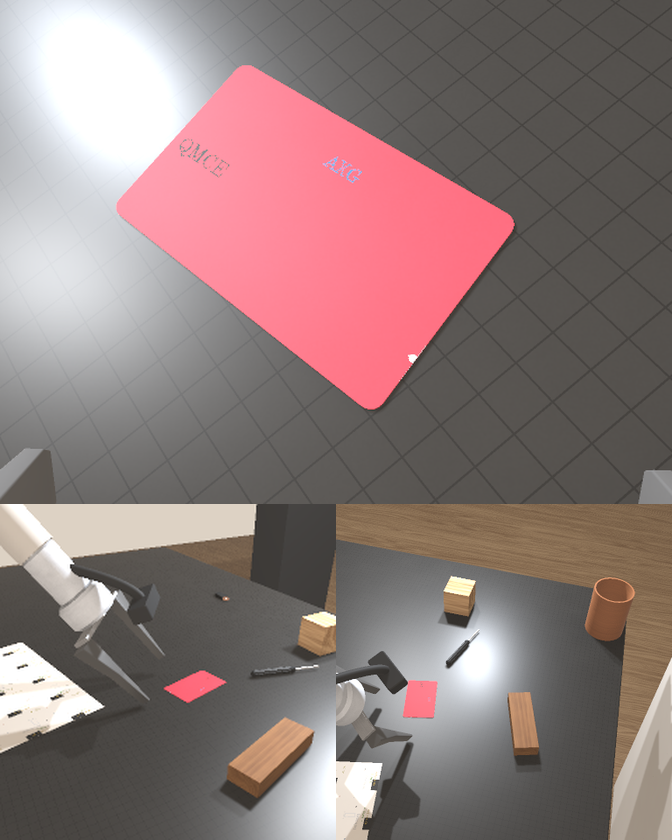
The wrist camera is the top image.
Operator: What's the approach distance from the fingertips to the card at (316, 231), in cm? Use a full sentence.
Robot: Measured along the approach axis, the fingertips are short of the card at (316, 231) by 4.6 cm.
